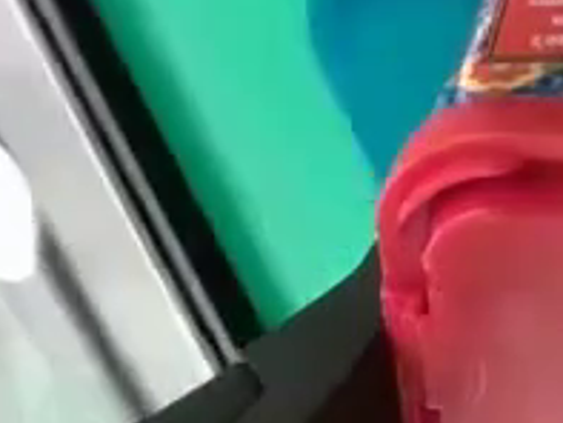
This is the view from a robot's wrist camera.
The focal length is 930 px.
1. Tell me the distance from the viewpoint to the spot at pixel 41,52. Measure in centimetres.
It's about 42.6 centimetres away.
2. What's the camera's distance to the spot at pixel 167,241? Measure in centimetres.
Estimated at 42.0 centimetres.
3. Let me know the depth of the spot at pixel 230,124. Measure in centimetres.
39.9 centimetres from the camera.
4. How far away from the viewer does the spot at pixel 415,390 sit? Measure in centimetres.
I'd say 8.2 centimetres.
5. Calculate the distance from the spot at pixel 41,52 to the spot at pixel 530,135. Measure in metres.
Roughly 0.382 metres in a straight line.
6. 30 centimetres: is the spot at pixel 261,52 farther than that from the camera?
yes
